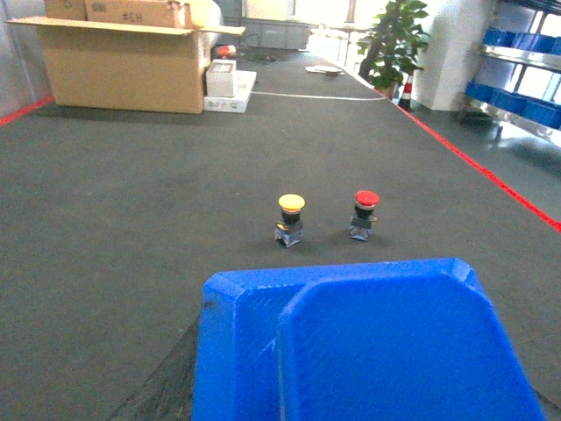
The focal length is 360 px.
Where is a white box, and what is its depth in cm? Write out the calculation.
Location: (221, 78)
Edges: (206, 78), (236, 78)
Span in pixels = 236 - 206 = 30 px
Physical span ≈ 9.7 cm
Distance from the camera = focal length * physical span / span in pixels = 360 * 9.7 / 30 = 116.4 cm
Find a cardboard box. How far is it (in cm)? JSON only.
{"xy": [76, 52], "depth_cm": 103.9}
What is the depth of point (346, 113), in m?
1.316
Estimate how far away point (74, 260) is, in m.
0.514
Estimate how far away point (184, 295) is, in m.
0.468
